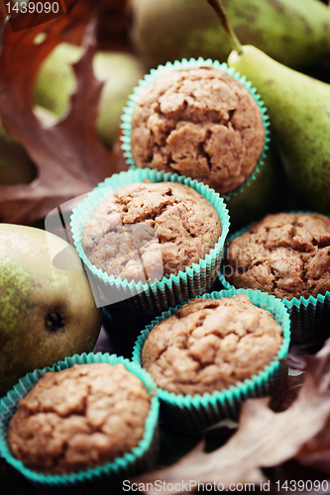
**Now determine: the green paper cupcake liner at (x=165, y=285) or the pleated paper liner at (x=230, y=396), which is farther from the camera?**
green paper cupcake liner

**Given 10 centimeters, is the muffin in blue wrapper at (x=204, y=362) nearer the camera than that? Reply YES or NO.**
NO

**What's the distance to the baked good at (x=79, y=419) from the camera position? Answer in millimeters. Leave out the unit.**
223

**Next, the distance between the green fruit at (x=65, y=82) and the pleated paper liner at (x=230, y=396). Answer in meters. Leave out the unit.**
0.285

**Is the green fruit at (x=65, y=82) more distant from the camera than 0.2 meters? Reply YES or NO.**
YES

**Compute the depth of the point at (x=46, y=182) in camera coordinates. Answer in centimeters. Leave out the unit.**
37.3

